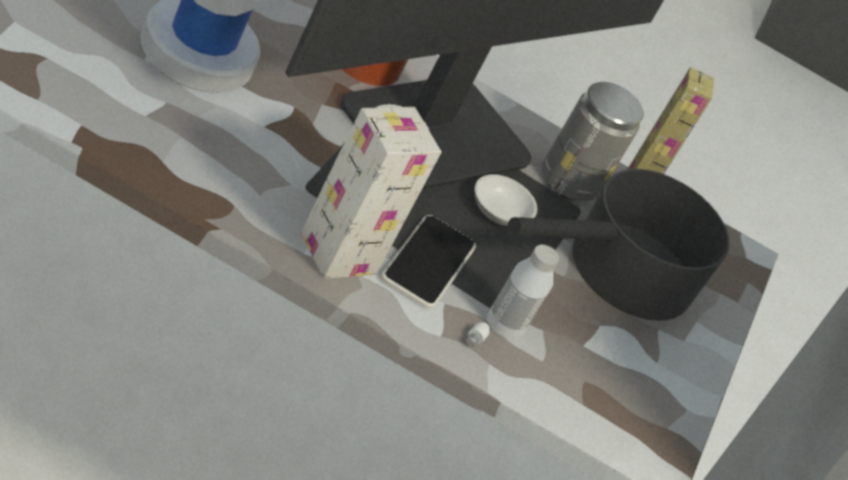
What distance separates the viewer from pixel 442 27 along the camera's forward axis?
2.406 metres

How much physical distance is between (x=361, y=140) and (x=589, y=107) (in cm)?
40.0

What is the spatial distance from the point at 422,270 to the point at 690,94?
0.419 m

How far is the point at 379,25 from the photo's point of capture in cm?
232.8

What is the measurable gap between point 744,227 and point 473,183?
1354 mm

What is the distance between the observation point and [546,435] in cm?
228.5

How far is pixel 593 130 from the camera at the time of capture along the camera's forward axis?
252.5cm

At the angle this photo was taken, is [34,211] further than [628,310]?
Yes

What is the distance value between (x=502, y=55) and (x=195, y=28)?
1.502 m

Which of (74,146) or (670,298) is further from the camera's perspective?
(670,298)

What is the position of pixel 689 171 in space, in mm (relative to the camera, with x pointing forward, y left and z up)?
(3849, -498, 129)

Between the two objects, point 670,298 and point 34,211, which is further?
point 34,211

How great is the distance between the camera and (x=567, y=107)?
3843 mm

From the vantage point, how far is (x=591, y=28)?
2608mm

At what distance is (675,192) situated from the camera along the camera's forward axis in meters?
2.561

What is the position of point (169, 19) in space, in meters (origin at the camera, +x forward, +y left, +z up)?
(2.486, 0.308, 0.267)

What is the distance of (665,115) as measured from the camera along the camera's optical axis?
2.571 metres
